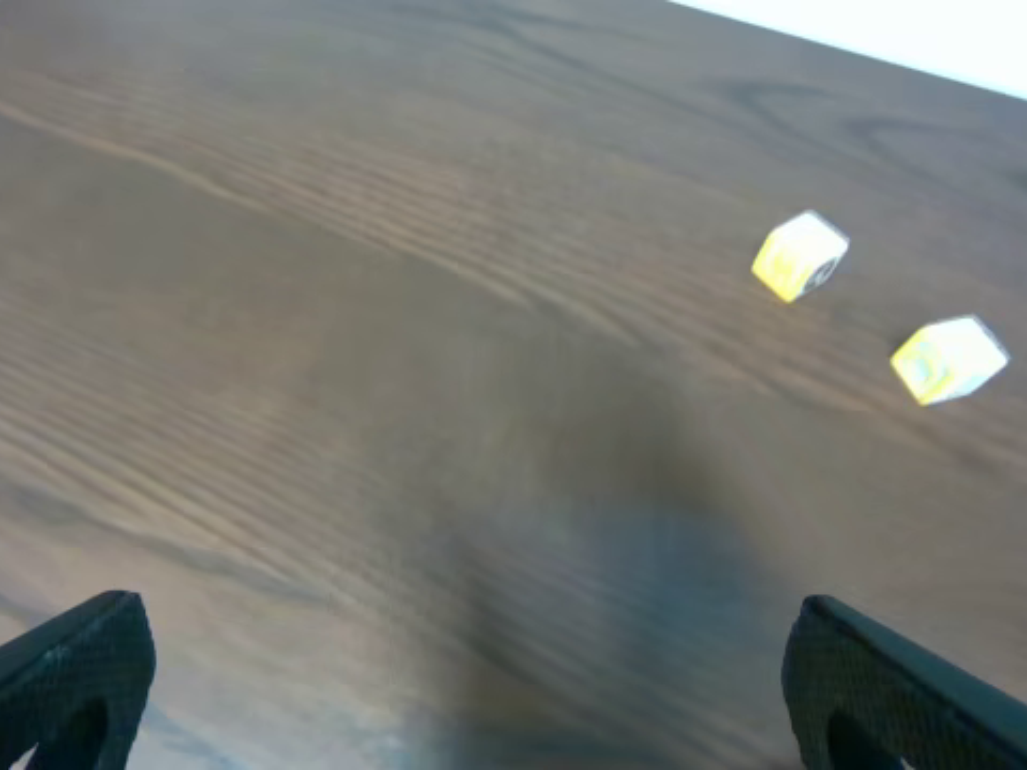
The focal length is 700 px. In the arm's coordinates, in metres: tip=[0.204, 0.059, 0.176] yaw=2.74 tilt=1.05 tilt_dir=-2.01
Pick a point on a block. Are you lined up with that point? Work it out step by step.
Block: pixel (951, 356)
Going straight down, the gripper lands at: (424, 766)
Offset right in the picture ≈ 0.244 m
Offset up in the picture ≈ 0.173 m
Picture right, in the arm's axes = (cos(yaw), sin(yaw)) = (cos(2.74), sin(2.74)) = (-0.920, 0.391)
Picture up, in the arm's axes = (-sin(yaw), cos(yaw)) = (-0.391, -0.920)
Move = offset right × picture right + offset up × picture up = 0.244 × (-0.920, 0.391) + 0.173 × (-0.391, -0.920) = (-0.292, -0.064) m
New position = tip + move = (0.204, 0.059) + (-0.292, -0.064) = (-0.088, -0.005) m
Length of the move = √((-0.292)² + (-0.064)²) = 0.299 m
Lined up (within 0.02 m)? 0.299 ≥ 0.02, so no
